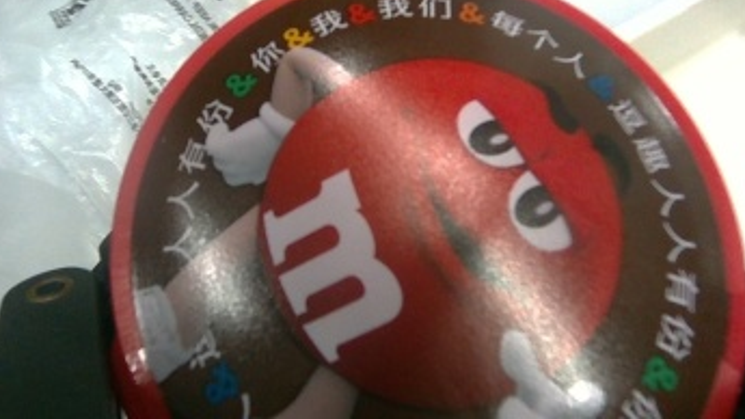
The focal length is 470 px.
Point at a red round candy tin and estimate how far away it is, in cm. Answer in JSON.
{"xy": [426, 240], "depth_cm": 6.5}
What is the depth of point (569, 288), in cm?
6.4
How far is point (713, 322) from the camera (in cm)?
6.2
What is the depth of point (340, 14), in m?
0.075
